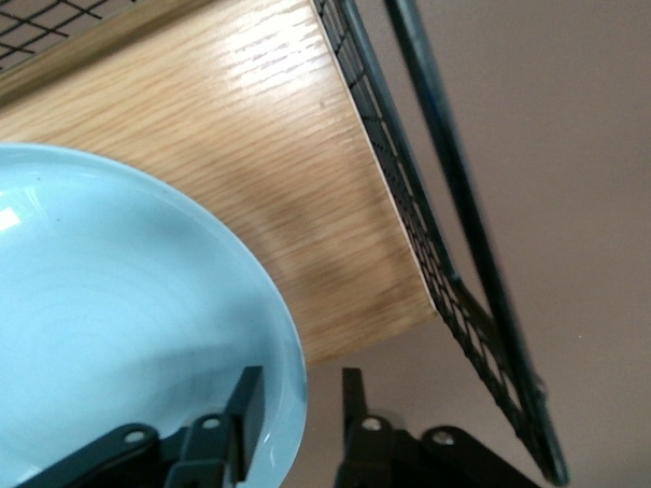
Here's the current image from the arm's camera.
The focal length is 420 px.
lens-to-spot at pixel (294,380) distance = 165 mm
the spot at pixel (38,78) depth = 154 mm
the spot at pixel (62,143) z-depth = 161 mm
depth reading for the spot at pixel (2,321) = 170 mm
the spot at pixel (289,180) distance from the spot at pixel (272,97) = 32 mm
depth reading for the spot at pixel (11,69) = 154 mm
